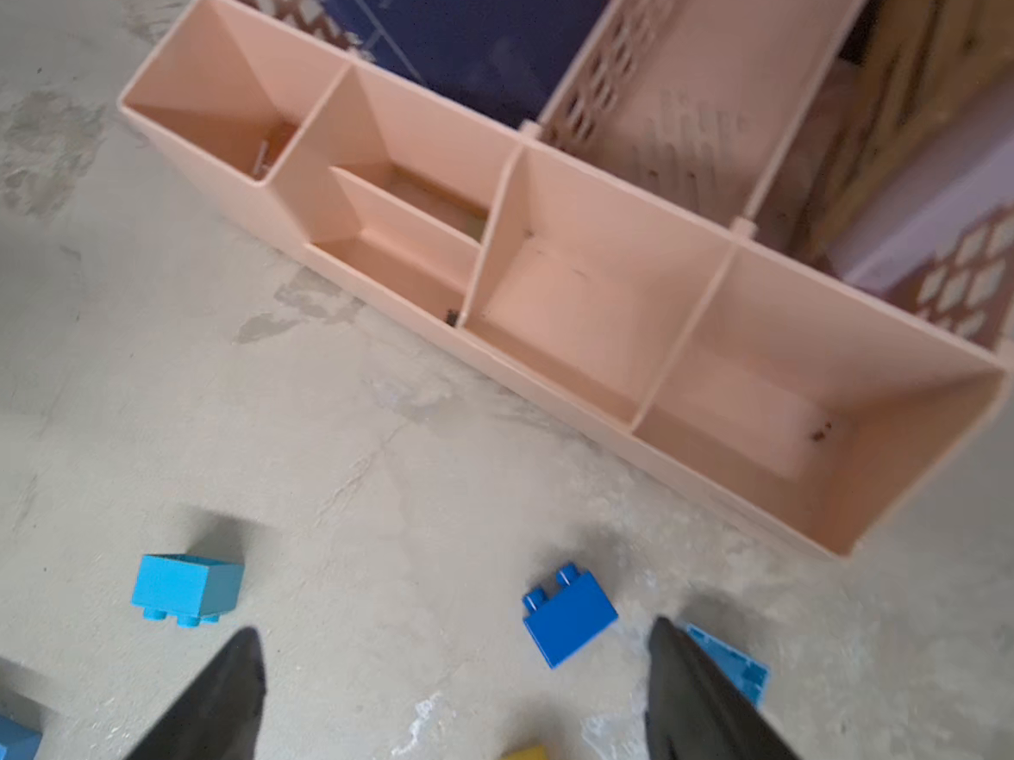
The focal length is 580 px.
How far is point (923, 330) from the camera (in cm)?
17.3
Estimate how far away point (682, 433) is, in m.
0.26
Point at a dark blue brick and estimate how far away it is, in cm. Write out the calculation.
Location: (567, 617)
Edge pixels: (532, 637), (601, 586)
Size in the image = sqrt((601 - 532)**2 + (637 - 586)**2) = 86 px
Real size ~ 3.2 cm
Depth = focal length * real size / size in the image = 580 * 3.2 / 86 = 21.6 cm
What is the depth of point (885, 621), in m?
0.23
